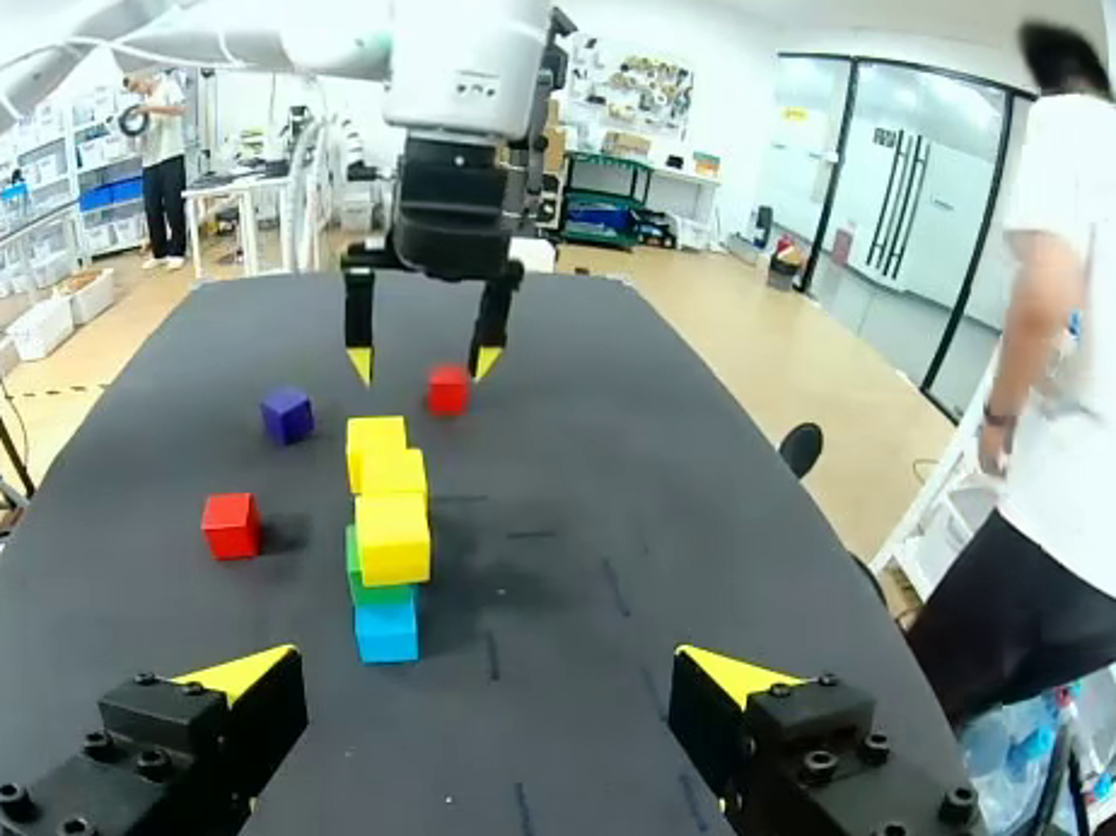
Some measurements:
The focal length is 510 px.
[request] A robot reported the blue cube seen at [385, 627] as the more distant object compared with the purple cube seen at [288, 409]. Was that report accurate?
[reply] no
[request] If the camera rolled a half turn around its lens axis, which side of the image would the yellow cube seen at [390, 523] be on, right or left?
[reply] right
